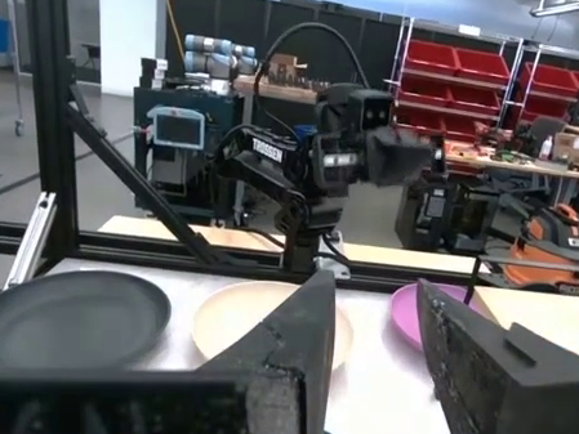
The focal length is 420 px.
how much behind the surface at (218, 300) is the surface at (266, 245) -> 0.216 m
